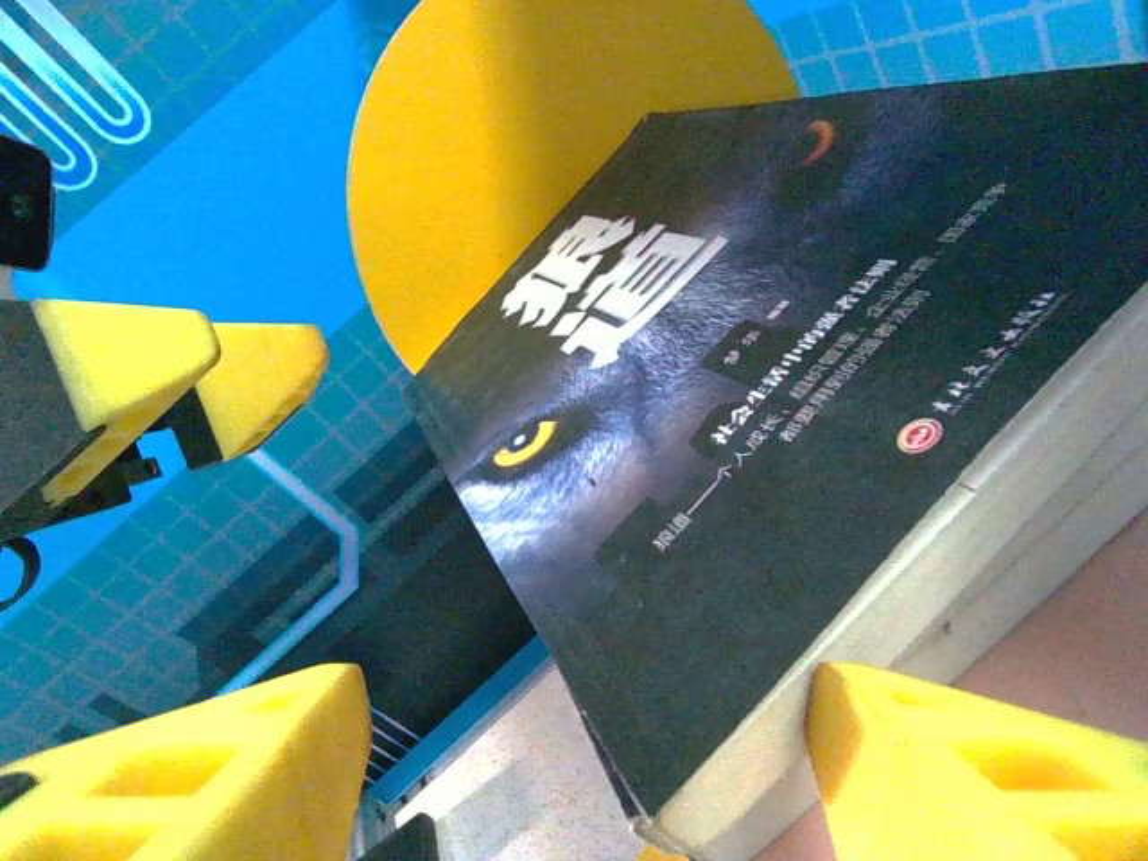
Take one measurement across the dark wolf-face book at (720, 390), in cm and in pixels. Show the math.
True size ≈ 14.8 cm
Edge pixels: (524, 604), (1007, 79)
Apparent size = √((1007 - 524)² + (604 - 79)²) = 713 px
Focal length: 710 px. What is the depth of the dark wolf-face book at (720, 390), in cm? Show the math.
Depth = focal length × true size / apparent size = 710 × 14.8 / 713 = 14.7 cm
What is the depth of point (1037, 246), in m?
0.114
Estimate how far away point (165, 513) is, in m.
0.633
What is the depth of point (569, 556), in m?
0.137
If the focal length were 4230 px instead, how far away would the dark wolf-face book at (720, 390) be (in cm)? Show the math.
Depth = focal length × true size / apparent size = 4230 × 14.8 / 713 = 87.8 cm
